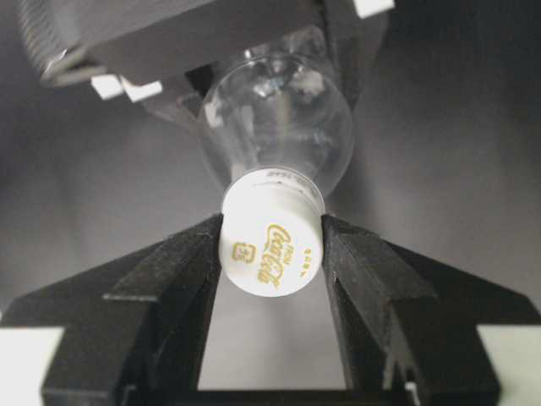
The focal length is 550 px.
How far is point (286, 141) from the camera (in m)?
0.210
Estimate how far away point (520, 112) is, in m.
0.319
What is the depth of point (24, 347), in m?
0.079
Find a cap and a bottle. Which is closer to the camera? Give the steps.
Cap: at (273, 207), depth ~ 15.2 cm
Bottle: at (275, 117), depth ~ 21.5 cm
Comparison: 15.2 < 21.5
Answer: cap
